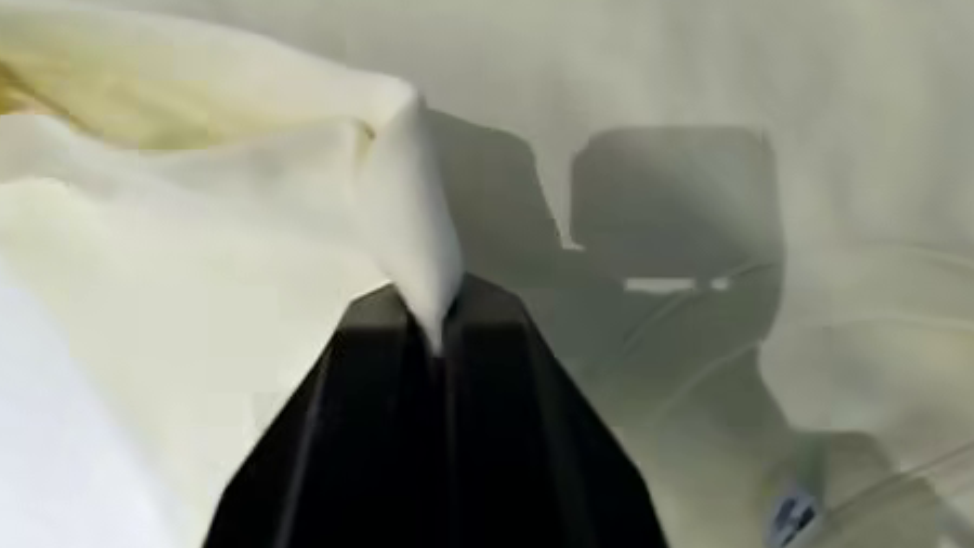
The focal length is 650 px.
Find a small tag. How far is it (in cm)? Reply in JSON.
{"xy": [795, 523], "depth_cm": 14.5}
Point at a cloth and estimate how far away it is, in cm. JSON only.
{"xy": [780, 27], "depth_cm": 15.4}
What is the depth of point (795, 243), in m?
0.15
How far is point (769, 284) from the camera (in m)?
0.15
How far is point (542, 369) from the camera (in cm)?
7.0
